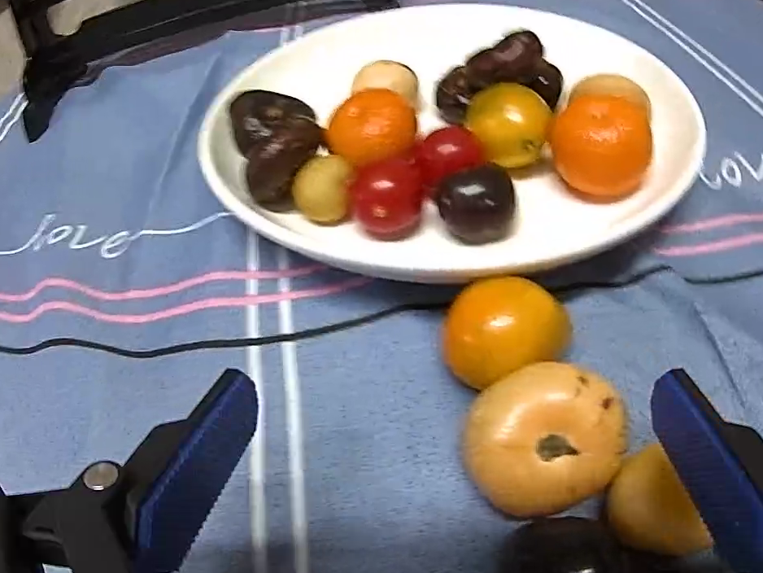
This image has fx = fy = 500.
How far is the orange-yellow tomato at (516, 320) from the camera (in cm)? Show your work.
True span ≈ 4.0 cm
Endpoints: (441, 351), (560, 303)
Span in pixels = √((560 − 441)² + (351 − 303)²) = 128 px
Depth = focal length × true span / span in pixels = 500 × 4.0 / 128 = 15.6 cm
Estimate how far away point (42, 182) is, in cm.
25.7
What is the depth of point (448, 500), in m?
0.134
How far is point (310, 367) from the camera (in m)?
0.168
